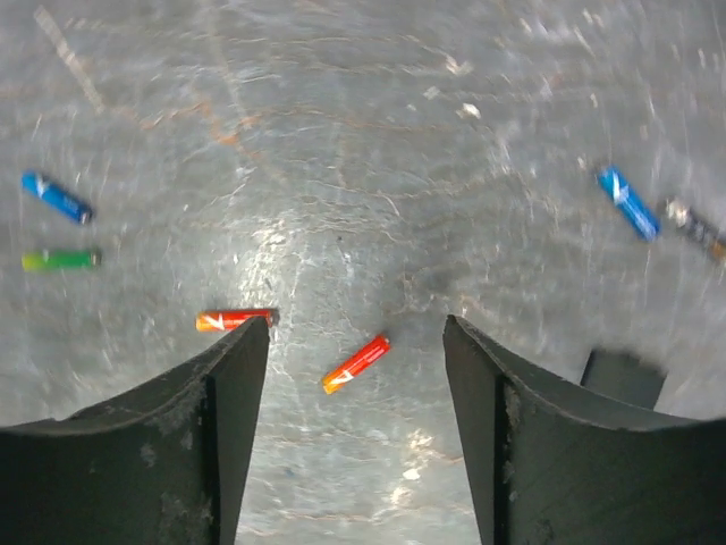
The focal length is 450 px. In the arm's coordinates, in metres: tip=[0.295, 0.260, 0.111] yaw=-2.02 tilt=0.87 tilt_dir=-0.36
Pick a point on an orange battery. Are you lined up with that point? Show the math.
Orange battery: pixel (379, 345)
Where the gripper would land, going straight down: (373, 303)
Offset right in the image ≈ 0.004 m
Offset up in the image ≈ -0.022 m
Image right, in the arm's axes = (cos(yaw), sin(yaw)) = (cos(-2.02), sin(-2.02)) = (-0.434, -0.901)
Image up, in the arm's axes = (-sin(yaw), cos(yaw)) = (0.901, -0.434)
Move = offset right × image right + offset up × image up = 0.004 × (-0.434, -0.901) + (-0.022) × (0.901, -0.434) = (-0.022, 0.006) m
New position = tip + move = (0.295, 0.260) + (-0.022, 0.006) = (0.273, 0.266) m
Distance to move = √((-0.022)² + 0.006²) = 0.023 m
Lined up (within 0.02 m)? 0.023 ≥ 0.02, so no
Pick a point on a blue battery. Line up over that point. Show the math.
Blue battery: pixel (36, 184)
Where the gripper would land, going straight down: (373, 303)
Offset right in the image ≈ -0.192 m
Offset up in the image ≈ 0.069 m
Image right, in the arm's axes = (cos(yaw), sin(yaw)) = (cos(-2.02), sin(-2.02)) = (-0.434, -0.901)
Image up, in the arm's axes = (-sin(yaw), cos(yaw)) = (0.901, -0.434)
Move = offset right × image right + offset up × image up = -0.192 × (-0.434, -0.901) + 0.069 × (0.901, -0.434) = (0.145, 0.143) m
New position = tip + move = (0.295, 0.260) + (0.145, 0.143) = (0.440, 0.403) m
Distance to move = √(0.145² + 0.143²) = 0.204 m
Lined up already (within 0.02 m)? 0.204 ≥ 0.02, so no
